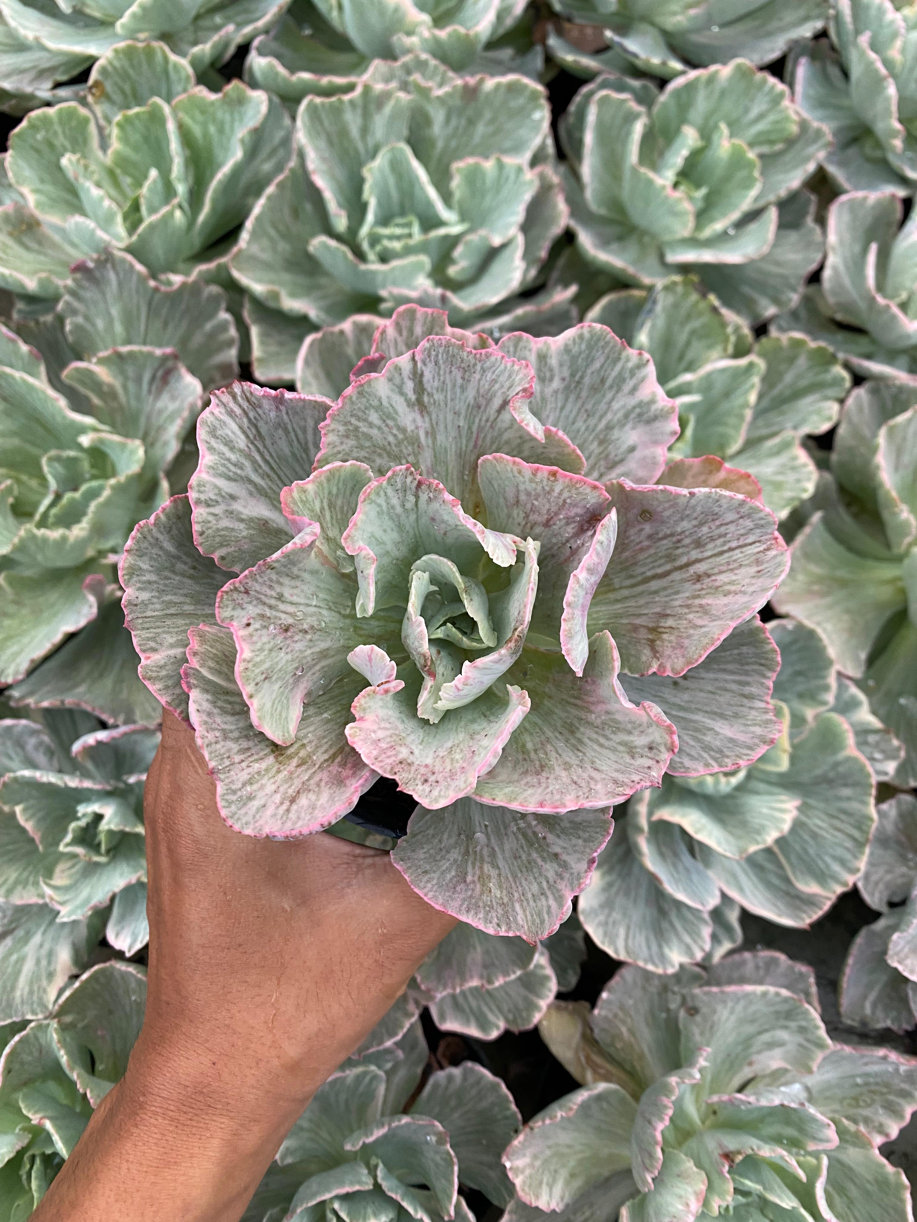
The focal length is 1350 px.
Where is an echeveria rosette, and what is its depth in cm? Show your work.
Pixel: (459, 610)
Edge pixels: (121, 571), (767, 639)
Size in the image = √((767 − 121)² + (639 − 571)²) = 650 px
Actual size ≈ 18.0 cm
Distance from the camera = focal length × actual size ÷ size in the image = 1350 × 18.0 ÷ 650 = 37.4 cm
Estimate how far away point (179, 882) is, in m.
0.416
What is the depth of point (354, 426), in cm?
37.3
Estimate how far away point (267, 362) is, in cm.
57.7
